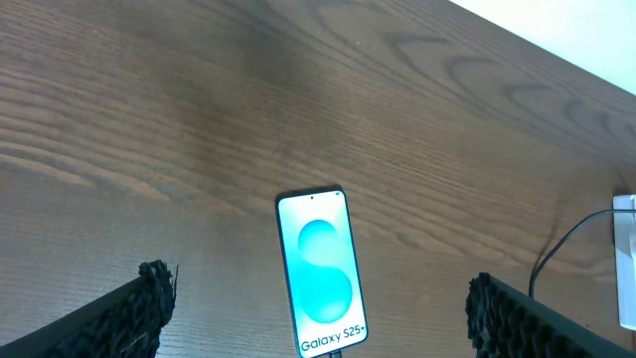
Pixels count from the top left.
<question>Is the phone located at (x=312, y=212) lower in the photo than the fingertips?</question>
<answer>no</answer>
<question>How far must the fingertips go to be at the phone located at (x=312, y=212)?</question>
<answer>approximately 23.1 centimetres</answer>
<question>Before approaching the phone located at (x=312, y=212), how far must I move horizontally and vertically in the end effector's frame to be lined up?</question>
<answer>0.8 centimetres left, 10.1 centimetres down</answer>
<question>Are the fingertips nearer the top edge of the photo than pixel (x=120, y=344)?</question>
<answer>yes</answer>
